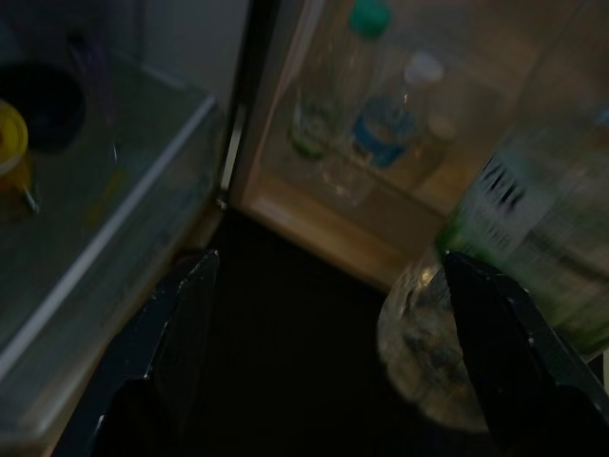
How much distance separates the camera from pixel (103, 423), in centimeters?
Close to 5.9 cm.
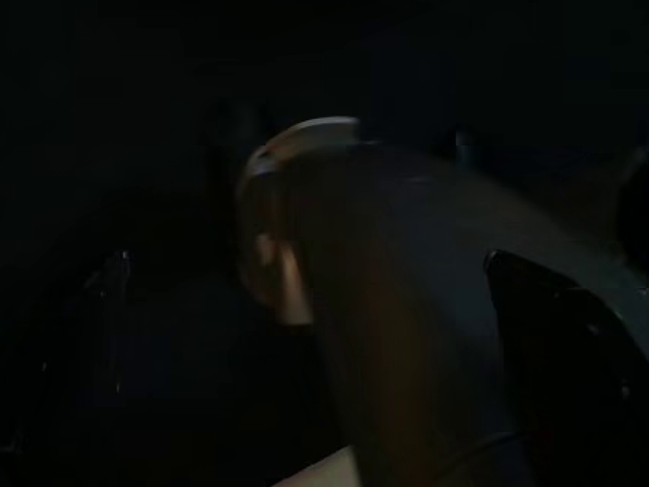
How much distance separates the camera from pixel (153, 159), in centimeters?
Close to 58.7 cm.
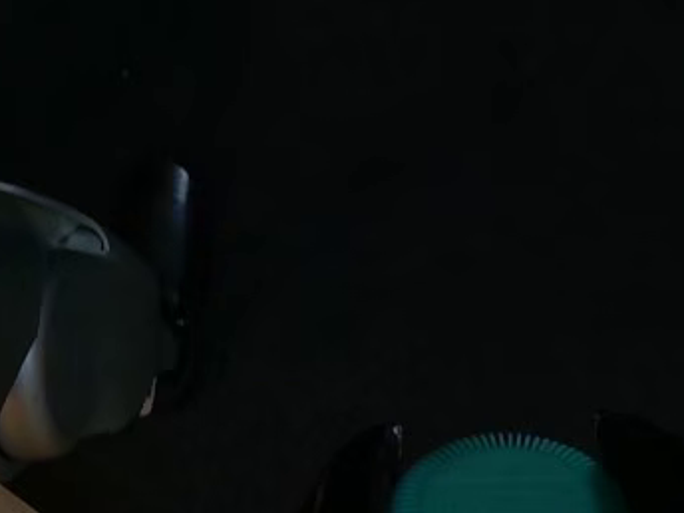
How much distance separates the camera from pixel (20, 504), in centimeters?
Close to 68.2 cm.
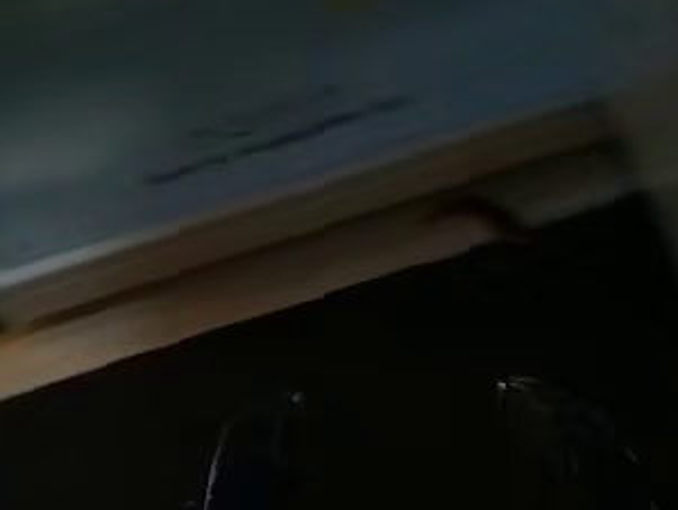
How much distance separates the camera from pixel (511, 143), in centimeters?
Close to 56.0 cm.
